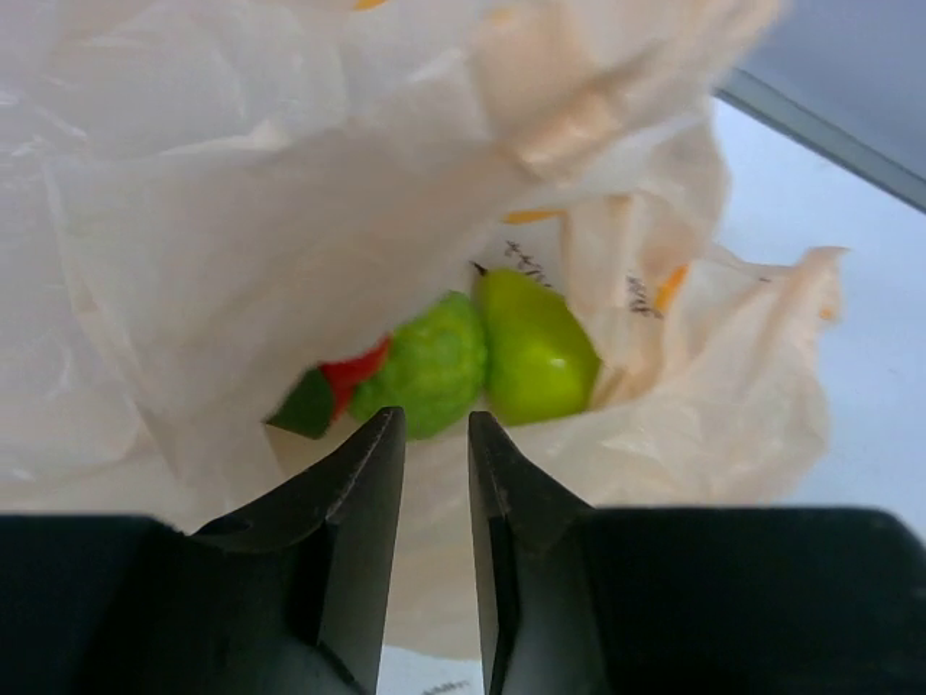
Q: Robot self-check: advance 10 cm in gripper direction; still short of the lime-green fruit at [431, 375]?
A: no
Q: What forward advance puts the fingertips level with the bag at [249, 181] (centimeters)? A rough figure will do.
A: around 14 cm
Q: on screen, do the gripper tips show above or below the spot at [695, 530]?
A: above
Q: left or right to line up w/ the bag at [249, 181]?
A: left
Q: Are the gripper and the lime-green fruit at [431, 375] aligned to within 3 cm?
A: no
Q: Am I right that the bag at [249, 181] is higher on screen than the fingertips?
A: yes
